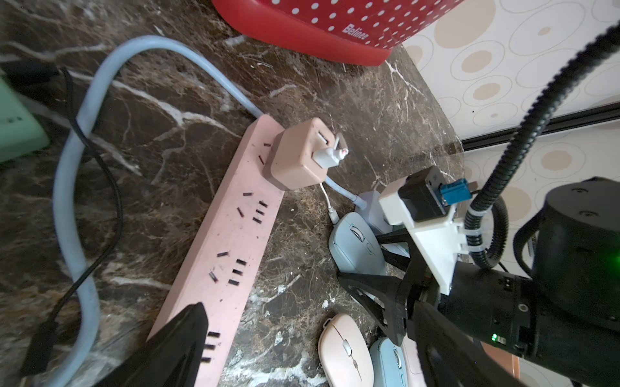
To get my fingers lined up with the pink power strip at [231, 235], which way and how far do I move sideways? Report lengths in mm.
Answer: 52 mm left
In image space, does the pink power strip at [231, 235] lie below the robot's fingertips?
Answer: no
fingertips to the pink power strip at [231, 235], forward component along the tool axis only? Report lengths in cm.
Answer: 5.8 cm
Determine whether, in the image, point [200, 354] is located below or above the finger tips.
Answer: below
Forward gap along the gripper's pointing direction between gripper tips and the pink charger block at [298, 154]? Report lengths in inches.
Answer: 3.0 in
